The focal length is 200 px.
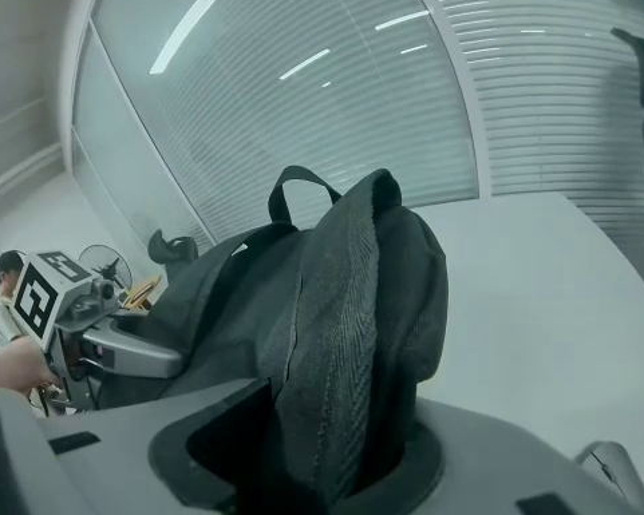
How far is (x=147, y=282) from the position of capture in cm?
119.6

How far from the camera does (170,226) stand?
104.0 centimetres

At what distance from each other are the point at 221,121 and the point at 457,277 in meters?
0.77

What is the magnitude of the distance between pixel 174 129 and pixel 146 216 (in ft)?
2.65

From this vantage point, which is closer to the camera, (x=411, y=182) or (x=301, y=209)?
(x=411, y=182)

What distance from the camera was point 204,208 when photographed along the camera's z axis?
83.9cm

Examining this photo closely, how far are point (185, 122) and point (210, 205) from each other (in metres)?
0.36

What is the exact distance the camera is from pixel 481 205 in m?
0.41

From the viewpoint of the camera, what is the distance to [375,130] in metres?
0.46

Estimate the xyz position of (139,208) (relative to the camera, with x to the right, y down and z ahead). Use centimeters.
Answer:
(-123.6, -37.9, 106.8)

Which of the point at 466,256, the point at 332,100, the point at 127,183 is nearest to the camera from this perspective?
the point at 466,256

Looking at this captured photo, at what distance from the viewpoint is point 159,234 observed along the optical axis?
0.76m

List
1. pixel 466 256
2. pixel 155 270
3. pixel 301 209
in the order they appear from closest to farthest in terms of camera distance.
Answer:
pixel 466 256
pixel 301 209
pixel 155 270

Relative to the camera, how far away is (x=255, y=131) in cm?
55.5

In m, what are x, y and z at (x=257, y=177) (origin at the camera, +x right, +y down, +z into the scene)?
(-0.213, -0.278, 0.650)

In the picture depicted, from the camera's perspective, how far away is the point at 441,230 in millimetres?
390

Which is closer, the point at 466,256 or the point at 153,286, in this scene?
the point at 466,256

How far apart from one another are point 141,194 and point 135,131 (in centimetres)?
43.2

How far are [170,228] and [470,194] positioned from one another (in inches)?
56.20

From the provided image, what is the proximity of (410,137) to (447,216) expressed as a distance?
0.659 feet

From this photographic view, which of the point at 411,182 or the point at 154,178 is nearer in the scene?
the point at 411,182

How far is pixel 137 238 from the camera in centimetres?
140.0

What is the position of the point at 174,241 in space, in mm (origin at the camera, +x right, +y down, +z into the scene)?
(-729, -96, 858)
